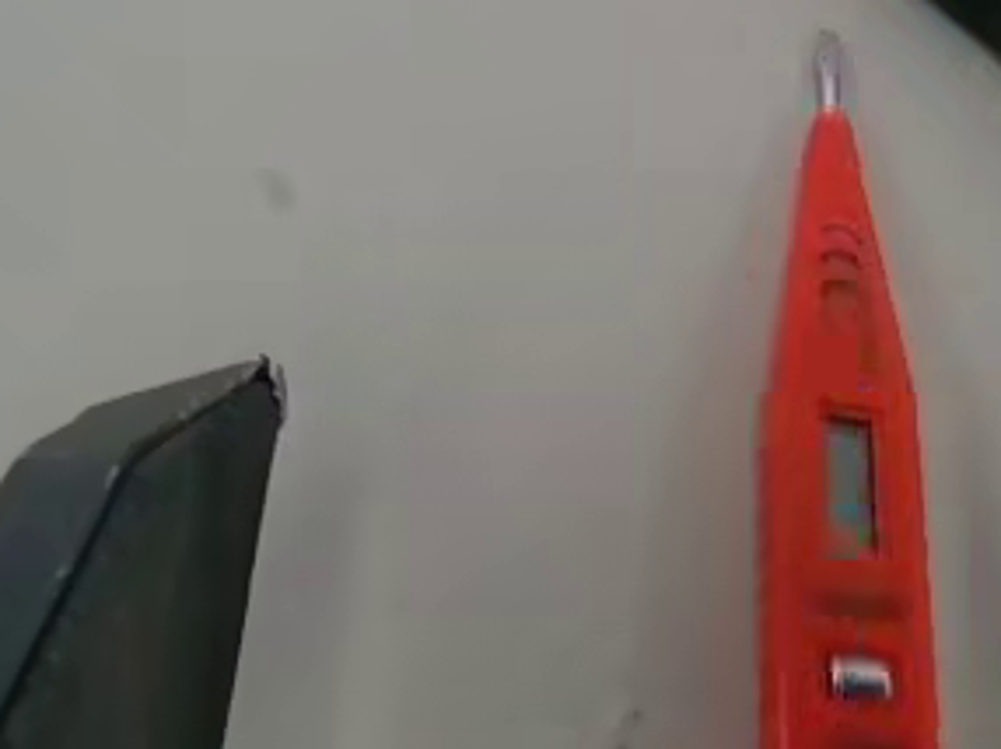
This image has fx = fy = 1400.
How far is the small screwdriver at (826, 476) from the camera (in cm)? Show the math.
Actual size ~ 1.6 cm
Edge pixels: (761, 476), (918, 476)
Size in pixels = 918 - 761 = 157 px
Depth = focal length * actual size / size in pixels = 1400 * 1.6 / 157 = 14.3 cm
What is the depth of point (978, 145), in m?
0.193
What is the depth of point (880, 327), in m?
0.156
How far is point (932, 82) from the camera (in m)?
0.198
